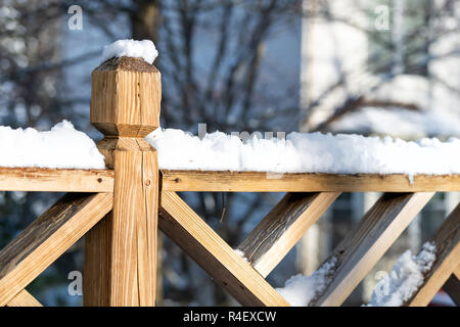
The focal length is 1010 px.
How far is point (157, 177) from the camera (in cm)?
127.4
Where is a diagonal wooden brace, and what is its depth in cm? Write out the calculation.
Location: (214, 253)
Opposite edges: (161, 203), (272, 306)
Size in the image = √((272 - 161)² + (306 - 203)²) = 151 px
Physical size ≈ 20.0 cm
Distance from the camera = focal length × physical size / size in the image = 1010 × 20.0 / 151 = 133.8 cm
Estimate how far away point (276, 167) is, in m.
1.347
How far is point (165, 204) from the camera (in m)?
1.283
